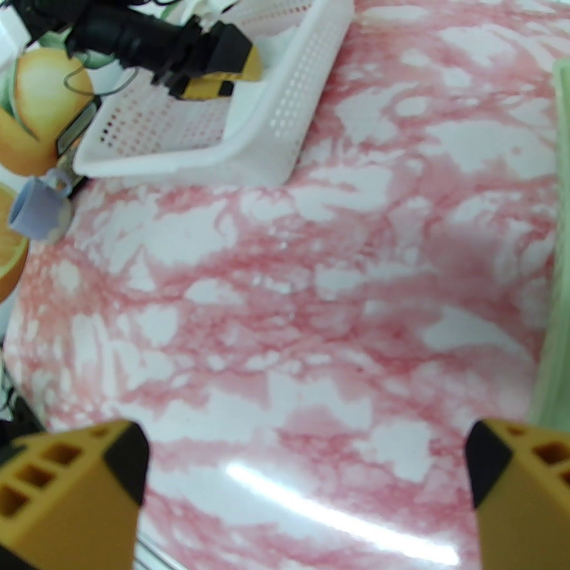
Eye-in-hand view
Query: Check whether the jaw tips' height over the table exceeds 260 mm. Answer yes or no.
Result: No
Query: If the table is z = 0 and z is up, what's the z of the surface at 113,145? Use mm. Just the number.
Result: 78
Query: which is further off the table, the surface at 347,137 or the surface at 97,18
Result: surface at 97,18
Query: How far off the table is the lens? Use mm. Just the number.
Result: 246
